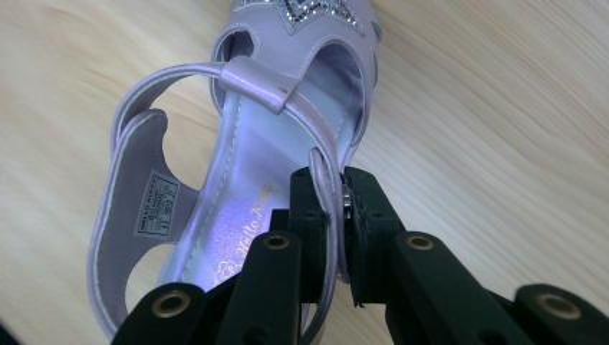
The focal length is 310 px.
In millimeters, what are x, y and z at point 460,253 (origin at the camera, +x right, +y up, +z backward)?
(81, -42, -160)

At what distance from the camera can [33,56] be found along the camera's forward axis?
17.5 centimetres

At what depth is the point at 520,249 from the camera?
15.9 cm

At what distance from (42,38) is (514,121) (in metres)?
0.266

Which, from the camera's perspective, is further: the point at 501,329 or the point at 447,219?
the point at 447,219

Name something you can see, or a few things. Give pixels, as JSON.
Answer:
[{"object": "sandal", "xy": [244, 135]}]

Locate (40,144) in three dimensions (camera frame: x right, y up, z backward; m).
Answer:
(-0.143, 0.015, -0.169)

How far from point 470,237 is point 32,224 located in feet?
0.750

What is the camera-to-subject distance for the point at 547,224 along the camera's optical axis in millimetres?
160

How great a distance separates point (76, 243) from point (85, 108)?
73 millimetres

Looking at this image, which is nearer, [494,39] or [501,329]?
[501,329]

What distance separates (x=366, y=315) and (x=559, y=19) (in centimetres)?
19.3

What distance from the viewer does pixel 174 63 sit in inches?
6.80

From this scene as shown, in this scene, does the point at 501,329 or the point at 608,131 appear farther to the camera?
the point at 608,131

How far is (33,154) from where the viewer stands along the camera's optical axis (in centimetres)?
16.8

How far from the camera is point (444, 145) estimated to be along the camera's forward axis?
165 millimetres

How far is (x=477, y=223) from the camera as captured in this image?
0.527 feet

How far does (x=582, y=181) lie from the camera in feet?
0.531
